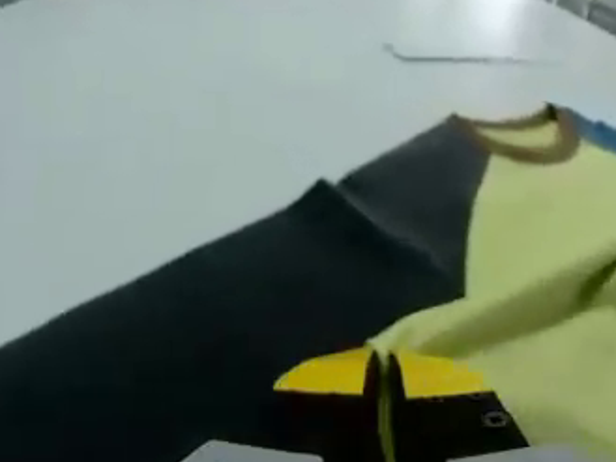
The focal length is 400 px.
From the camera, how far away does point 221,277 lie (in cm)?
18.3

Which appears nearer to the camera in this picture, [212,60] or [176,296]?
[176,296]

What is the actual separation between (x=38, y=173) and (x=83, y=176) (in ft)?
0.140

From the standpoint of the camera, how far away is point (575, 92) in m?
0.370

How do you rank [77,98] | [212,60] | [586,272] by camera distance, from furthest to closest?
1. [212,60]
2. [77,98]
3. [586,272]

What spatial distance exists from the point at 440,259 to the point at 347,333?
66 millimetres

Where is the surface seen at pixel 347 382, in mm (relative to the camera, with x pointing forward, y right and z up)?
(96, 9, -39)

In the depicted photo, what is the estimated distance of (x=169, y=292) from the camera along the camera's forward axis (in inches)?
6.90

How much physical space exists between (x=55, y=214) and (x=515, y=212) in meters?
0.281

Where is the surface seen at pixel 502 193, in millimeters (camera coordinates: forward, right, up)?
(230, 123, 22)

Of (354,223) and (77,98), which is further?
(77,98)

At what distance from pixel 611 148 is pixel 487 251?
0.217m

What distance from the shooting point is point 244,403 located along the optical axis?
0.465 ft

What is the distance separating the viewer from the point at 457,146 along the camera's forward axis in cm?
26.3

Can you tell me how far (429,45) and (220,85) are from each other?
0.260 meters

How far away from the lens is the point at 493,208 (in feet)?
0.722

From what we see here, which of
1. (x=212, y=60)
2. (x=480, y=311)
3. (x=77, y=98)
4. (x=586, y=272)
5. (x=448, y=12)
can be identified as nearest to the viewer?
(x=480, y=311)

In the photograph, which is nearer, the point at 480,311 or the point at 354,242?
the point at 480,311

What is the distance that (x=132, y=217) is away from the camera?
0.682ft

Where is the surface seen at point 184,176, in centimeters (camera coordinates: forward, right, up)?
(23.4, -7.6, 3.1)

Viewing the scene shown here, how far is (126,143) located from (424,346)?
0.767 ft

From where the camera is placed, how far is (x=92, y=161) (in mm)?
241

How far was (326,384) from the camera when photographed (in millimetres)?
96
